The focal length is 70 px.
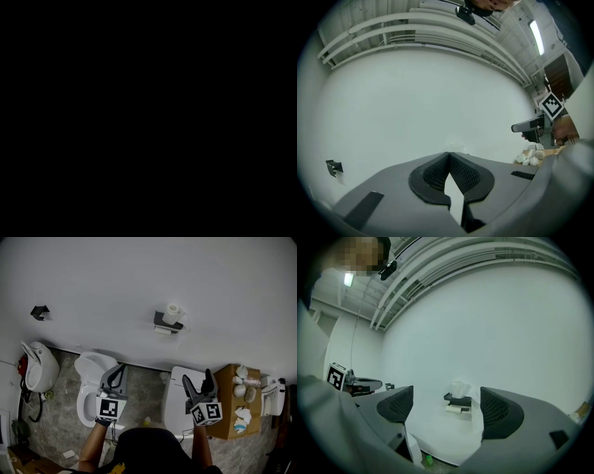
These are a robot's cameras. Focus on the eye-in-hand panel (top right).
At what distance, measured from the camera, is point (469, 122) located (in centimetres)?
61.1

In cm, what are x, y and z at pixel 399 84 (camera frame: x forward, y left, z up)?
(51.8, 41.7, 30.0)

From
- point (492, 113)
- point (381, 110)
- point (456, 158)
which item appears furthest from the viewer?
point (492, 113)

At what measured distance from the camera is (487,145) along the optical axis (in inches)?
23.44

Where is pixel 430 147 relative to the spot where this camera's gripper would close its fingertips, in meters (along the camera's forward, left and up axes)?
(0.344, 0.117, -0.149)

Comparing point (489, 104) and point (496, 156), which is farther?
point (489, 104)

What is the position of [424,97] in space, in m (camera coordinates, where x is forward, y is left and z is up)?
(0.556, 0.179, 0.173)

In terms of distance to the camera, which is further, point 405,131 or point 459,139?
point 459,139

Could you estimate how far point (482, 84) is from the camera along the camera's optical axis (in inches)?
34.60

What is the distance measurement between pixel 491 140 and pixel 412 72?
106.5 cm

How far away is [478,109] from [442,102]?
0.385m

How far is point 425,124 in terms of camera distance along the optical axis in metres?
0.492

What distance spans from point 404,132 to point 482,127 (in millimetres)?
667

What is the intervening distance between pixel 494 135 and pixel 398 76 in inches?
45.45

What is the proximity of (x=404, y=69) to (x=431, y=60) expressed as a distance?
0.365 m

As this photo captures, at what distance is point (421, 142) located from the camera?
0.448 m

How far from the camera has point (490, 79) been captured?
1036 mm

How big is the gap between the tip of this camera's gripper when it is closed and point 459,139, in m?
0.448

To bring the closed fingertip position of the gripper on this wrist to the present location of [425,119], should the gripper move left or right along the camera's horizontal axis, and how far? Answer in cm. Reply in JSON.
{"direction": "left", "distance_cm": 15.9}

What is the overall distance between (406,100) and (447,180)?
0.675 m

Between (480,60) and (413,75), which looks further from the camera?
(480,60)

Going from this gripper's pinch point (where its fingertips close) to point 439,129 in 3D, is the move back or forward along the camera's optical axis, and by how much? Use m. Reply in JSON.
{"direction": "forward", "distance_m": 0.403}

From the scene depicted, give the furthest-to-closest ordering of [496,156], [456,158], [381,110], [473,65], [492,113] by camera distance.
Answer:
[473,65]
[492,113]
[496,156]
[381,110]
[456,158]

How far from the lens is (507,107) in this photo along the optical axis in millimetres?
930

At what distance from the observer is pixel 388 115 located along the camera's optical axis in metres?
0.426

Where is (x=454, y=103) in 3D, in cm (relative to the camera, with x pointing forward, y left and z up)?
(62.7, -7.9, 13.5)

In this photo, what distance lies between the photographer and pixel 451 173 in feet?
0.314
